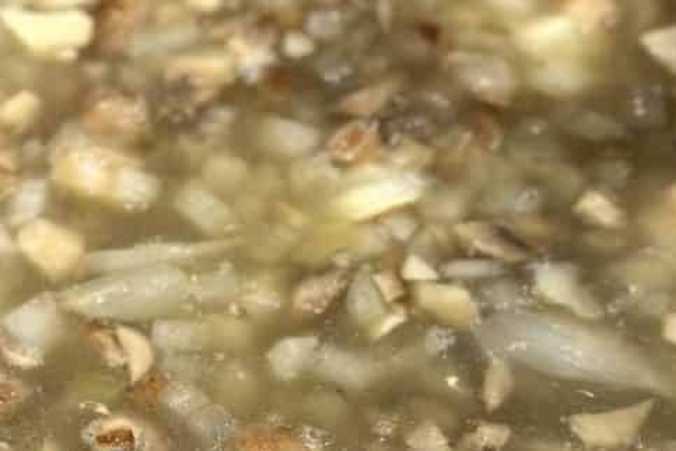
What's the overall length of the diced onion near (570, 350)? 3.5 cm
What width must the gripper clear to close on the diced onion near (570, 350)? 1.1 cm
